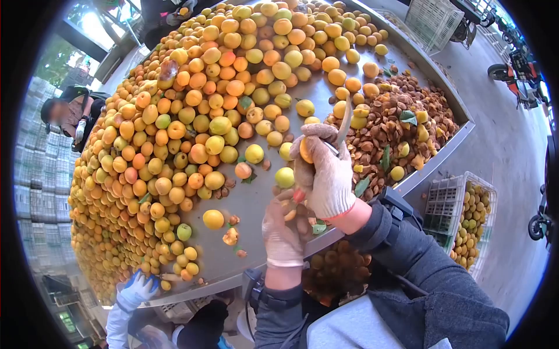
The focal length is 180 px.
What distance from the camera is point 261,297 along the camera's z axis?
0.27m

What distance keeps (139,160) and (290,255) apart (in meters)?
0.40

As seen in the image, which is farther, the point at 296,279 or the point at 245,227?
the point at 245,227

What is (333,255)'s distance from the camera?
0.48m

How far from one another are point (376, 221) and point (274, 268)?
6.80 inches

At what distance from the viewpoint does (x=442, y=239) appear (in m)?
0.51

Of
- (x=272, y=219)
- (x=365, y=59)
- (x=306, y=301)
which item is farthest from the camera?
(x=365, y=59)

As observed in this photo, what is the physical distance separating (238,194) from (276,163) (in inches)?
4.67

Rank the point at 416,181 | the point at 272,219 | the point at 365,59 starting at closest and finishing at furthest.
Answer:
the point at 272,219, the point at 416,181, the point at 365,59

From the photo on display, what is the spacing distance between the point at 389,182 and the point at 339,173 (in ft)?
0.72

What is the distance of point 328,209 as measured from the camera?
0.24m

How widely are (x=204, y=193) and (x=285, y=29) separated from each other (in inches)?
18.19

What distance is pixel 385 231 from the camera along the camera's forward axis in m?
0.23

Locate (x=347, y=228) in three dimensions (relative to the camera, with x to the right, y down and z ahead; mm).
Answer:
(90, 80, 254)

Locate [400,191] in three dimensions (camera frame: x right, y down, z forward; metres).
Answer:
(0.237, 0.031, 0.321)

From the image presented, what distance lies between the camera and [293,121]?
1.424 feet

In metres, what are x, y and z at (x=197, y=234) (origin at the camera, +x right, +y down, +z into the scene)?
(-0.251, 0.163, 0.432)

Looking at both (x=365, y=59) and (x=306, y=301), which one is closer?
(x=306, y=301)

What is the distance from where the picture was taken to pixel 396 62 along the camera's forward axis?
41.4 centimetres

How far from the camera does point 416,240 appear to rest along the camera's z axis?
230mm

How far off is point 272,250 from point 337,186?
138mm

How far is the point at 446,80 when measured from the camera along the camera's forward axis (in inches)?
13.20

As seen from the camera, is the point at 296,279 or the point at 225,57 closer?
the point at 296,279
